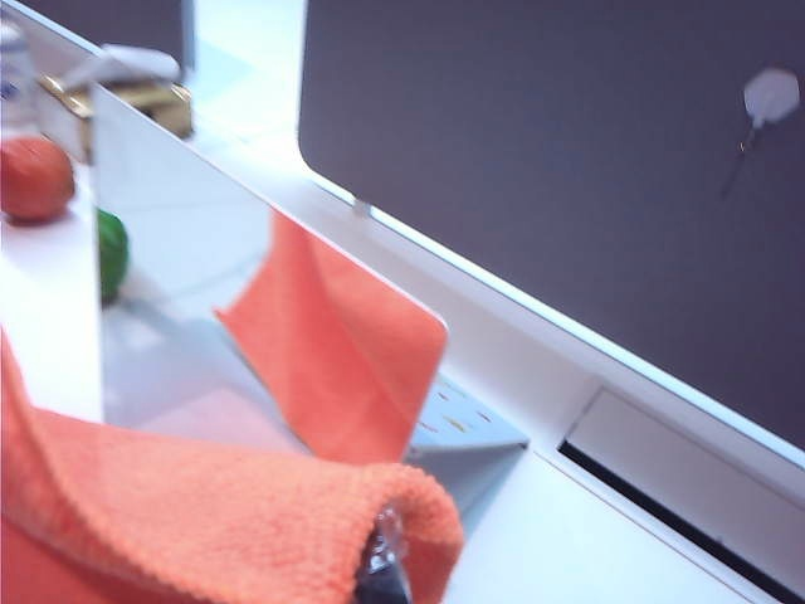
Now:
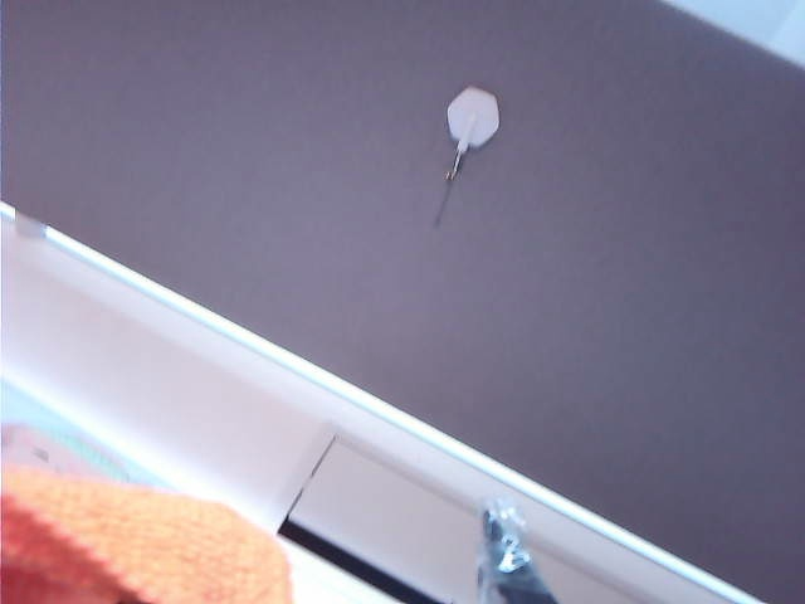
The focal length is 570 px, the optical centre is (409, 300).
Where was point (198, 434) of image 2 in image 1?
[491, 368]
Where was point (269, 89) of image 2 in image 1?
[574, 84]
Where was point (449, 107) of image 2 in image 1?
[746, 88]
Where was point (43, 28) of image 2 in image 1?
[395, 50]
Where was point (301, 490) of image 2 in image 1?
[574, 423]
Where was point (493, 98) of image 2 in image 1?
[793, 76]
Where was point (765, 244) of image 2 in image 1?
out of view
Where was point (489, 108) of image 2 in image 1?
[789, 85]
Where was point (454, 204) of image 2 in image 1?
[743, 176]
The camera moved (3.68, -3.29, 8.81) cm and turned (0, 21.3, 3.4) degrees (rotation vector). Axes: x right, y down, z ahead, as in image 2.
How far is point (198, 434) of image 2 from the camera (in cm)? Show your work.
Match in image 1: (491, 368)
Lens distortion: small
Corrected for the turn = (491, 368) rotated by (0, -21.3, -3.4) degrees = (280, 370)
Shift in x = 280 − 198 = 82 px
Pixels from centre = 280 − 409 = -129 px
Depth = (focal length × move right − pixels from centre × move ahead) / shift = (570 × 3.68 − (-129) × 8.81) / 82 = (2097.6 − (-1136.49)) / 82 = 3234.09 / 82 = 39.4 cm
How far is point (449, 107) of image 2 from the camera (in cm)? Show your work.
Match in image 1: (746, 88)
Lens distortion: small
Corrected for the turn = (746, 88) rotated by (0, -21.3, -3.4) degrees = (491, 103)
Shift in x = 491 − 449 = 42 px
Pixels from centre = 491 − 409 = 82 px
Depth = (focal length × move right − pixels from centre × move ahead) / shift = (570 × 3.68 − 82 × 8.81) / 42 = (2097.6 − 722.42) / 42 = 1375.18 / 42 = 32.7 cm
